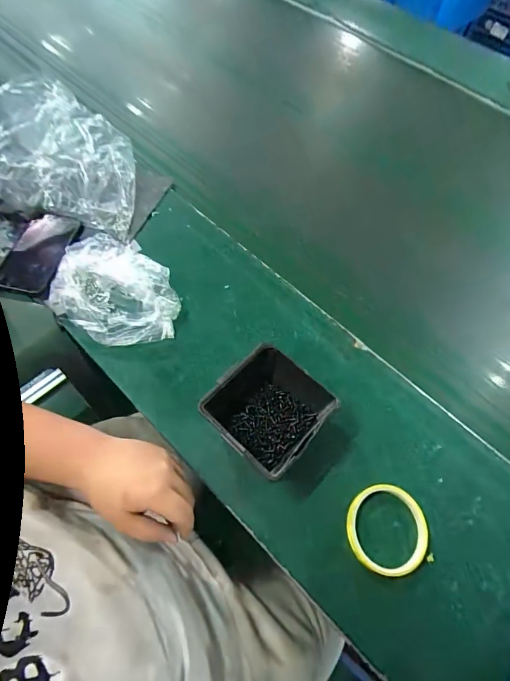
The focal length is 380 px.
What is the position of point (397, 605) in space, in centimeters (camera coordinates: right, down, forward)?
(14.8, 27.6, 39.7)

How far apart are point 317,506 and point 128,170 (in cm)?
62.1

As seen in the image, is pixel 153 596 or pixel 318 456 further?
pixel 318 456

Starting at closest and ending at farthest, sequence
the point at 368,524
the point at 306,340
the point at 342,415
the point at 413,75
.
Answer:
the point at 368,524
the point at 342,415
the point at 306,340
the point at 413,75

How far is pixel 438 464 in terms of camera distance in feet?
1.54

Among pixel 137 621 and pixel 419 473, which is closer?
pixel 137 621

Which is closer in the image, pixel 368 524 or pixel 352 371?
pixel 368 524

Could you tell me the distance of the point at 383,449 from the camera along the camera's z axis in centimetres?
47.6

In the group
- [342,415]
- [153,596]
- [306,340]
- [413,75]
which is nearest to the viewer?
[153,596]

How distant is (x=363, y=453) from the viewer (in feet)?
1.55

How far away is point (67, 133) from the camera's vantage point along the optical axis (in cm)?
65.0

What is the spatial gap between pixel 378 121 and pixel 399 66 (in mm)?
186

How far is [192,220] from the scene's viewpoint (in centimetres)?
64.5

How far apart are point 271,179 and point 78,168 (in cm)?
120.3

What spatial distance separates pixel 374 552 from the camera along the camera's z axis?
1.372 feet

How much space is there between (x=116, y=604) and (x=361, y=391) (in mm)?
357

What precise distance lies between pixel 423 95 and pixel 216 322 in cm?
119.5

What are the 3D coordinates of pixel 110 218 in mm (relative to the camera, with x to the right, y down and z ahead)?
(-237, -200, 623)

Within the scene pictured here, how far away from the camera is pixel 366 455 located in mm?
472

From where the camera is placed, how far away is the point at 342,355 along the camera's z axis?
0.54 meters

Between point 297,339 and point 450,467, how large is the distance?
251 millimetres

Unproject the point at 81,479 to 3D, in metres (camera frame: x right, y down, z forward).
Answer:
(-0.169, 0.136, 0.372)

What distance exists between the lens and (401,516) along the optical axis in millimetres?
442
